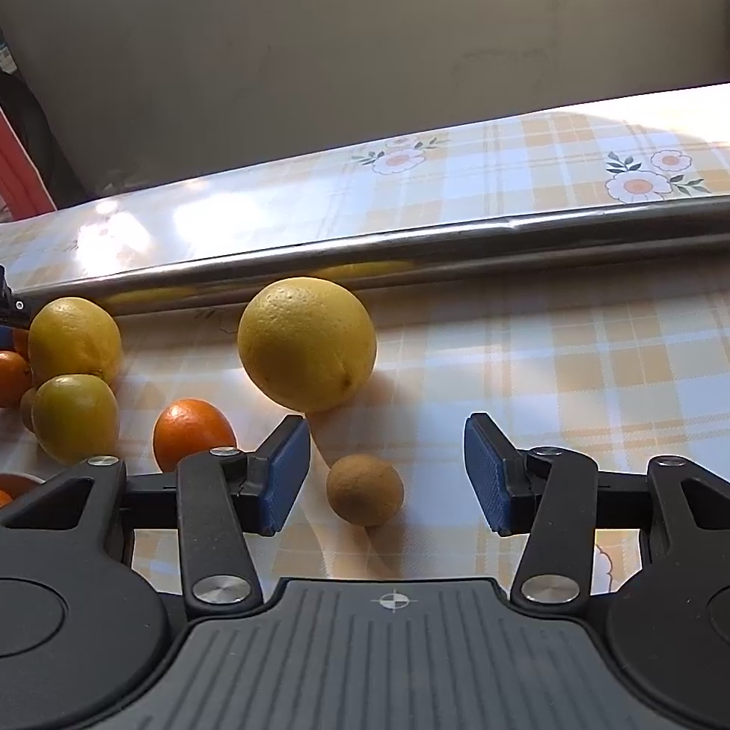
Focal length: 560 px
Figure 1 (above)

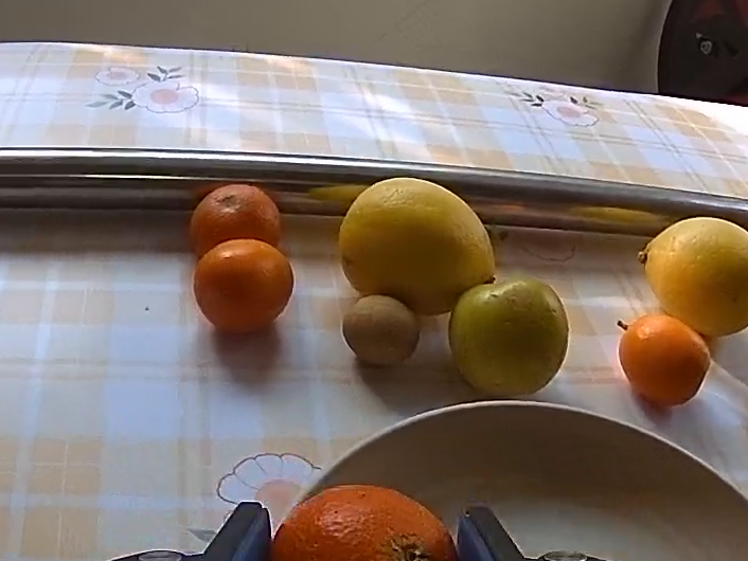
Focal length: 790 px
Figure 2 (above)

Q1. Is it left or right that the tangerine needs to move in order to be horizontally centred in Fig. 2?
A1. right

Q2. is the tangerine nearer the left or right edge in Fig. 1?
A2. left

